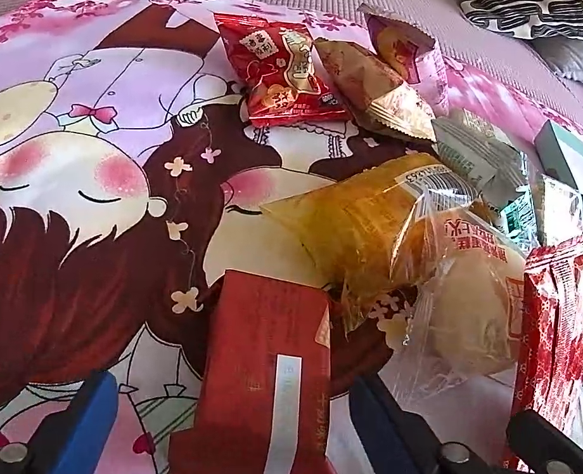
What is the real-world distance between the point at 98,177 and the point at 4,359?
0.097 m

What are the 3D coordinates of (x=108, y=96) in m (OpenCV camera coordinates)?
(-0.101, -0.084, 0.195)

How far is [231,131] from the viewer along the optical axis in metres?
0.212

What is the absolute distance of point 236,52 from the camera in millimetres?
219

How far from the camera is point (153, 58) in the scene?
227 millimetres

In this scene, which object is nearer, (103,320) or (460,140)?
(103,320)

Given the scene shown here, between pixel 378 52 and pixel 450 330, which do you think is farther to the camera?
pixel 378 52

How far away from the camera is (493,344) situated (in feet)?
0.419

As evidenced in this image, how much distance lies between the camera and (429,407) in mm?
145

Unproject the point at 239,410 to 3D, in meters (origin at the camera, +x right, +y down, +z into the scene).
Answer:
(-0.014, 0.051, 0.106)

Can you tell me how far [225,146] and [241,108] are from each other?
1.47 inches

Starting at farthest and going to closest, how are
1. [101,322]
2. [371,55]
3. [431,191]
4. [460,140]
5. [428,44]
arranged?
[371,55], [428,44], [460,140], [431,191], [101,322]

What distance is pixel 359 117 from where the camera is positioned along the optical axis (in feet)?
0.821

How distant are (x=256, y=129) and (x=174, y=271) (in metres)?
0.103

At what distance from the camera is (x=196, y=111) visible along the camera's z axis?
210 millimetres

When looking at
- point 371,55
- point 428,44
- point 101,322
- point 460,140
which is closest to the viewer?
point 101,322

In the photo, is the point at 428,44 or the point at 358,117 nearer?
the point at 428,44

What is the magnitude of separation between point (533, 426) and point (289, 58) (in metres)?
0.215

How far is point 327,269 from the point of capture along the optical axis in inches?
6.12

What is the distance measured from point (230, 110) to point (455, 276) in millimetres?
156

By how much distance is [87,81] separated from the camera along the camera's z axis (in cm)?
19.9

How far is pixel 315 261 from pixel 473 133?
4.25 inches

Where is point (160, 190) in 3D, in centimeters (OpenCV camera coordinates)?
(-6.2, -2.3, 17.8)
